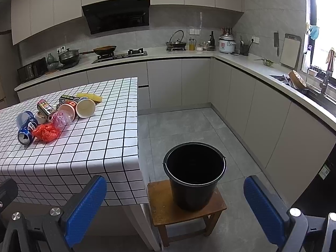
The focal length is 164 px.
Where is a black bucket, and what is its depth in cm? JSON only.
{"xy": [194, 174], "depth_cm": 76.2}
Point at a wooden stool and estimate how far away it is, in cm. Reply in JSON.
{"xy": [186, 214], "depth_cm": 66.3}
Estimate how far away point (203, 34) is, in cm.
219.1
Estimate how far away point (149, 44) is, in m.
2.172
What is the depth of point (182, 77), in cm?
201.4
